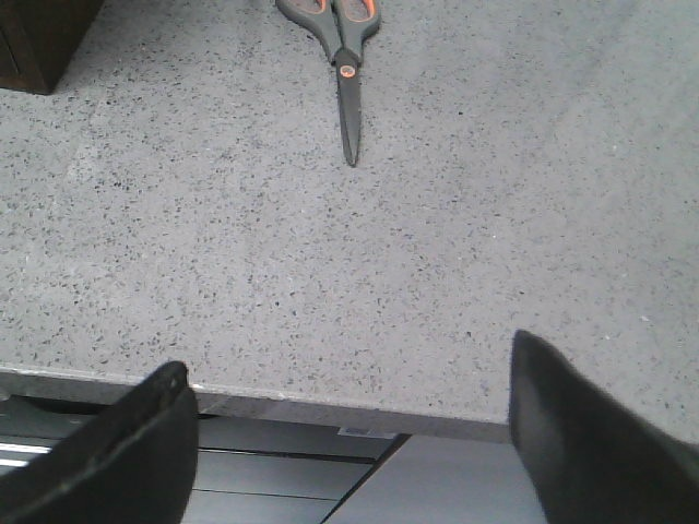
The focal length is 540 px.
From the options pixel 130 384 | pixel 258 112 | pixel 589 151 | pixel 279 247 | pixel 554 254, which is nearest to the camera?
pixel 130 384

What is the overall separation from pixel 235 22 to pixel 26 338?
265 millimetres

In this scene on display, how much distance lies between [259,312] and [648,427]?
8.51 inches

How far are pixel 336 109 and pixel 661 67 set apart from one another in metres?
0.29

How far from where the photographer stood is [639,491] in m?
0.07

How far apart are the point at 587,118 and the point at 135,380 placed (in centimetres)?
35.4

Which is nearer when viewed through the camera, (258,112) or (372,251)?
(372,251)

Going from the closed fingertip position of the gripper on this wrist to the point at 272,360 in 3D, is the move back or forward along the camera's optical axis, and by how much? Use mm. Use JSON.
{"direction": "forward", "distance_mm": 149}

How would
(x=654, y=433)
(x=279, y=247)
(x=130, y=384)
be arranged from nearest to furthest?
(x=654, y=433)
(x=130, y=384)
(x=279, y=247)

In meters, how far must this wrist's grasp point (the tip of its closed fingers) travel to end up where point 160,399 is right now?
0.04

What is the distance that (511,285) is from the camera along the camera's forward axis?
0.31 m

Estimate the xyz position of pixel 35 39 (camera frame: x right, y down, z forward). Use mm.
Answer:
(-175, -118, 305)

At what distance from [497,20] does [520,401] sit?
421mm

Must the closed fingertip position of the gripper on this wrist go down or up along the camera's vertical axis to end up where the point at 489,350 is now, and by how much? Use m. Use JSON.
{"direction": "down", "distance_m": 0.022}

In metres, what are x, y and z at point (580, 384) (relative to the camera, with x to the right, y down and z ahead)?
(0.041, 0.024, 0.095)

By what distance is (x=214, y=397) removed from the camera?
0.847 feet

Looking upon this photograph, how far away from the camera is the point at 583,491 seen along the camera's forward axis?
0.283ft

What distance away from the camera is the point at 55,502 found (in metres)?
0.07

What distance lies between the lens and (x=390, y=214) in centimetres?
32.6

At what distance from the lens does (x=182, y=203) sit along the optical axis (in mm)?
307

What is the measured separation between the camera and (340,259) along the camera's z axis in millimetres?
304

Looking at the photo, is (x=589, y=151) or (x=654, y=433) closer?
(x=654, y=433)

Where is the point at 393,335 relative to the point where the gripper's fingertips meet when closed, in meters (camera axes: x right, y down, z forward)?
(0.022, 0.014, 0.167)

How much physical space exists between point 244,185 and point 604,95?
29.3cm

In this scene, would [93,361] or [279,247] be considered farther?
[279,247]

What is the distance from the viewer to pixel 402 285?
0.986 feet

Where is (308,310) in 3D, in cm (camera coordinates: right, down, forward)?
(-2.0, 3.2, 28.3)
